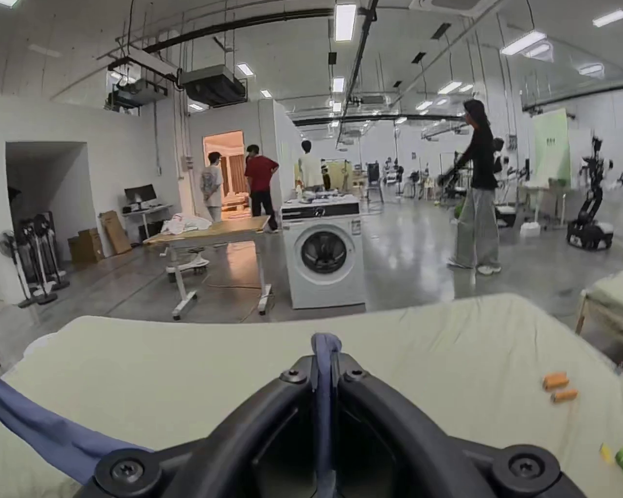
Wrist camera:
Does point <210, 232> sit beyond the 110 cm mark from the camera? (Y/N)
Y

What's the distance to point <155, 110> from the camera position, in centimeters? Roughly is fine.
575 cm

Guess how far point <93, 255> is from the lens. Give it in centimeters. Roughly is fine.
439 cm

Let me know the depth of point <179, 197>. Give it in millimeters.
6289 mm

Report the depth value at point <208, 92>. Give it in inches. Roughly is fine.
211 in

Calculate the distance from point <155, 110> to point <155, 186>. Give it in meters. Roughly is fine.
1.97 m

